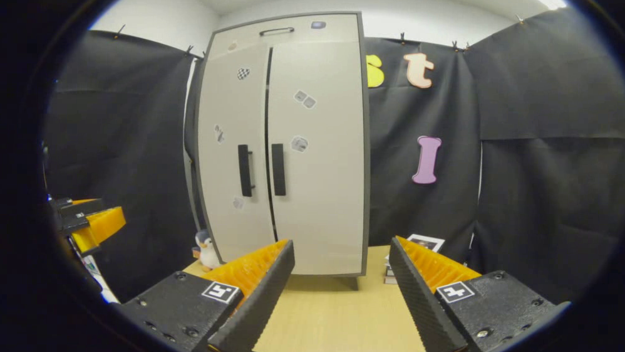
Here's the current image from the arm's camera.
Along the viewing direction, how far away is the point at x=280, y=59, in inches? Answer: about 18.9 in
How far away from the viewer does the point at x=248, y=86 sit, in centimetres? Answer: about 50.4 cm
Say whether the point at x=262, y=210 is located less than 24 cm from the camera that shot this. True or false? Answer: false
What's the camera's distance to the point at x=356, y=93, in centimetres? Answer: about 47.5 cm
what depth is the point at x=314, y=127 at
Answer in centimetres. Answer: about 49.4 cm
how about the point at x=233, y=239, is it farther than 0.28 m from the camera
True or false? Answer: true
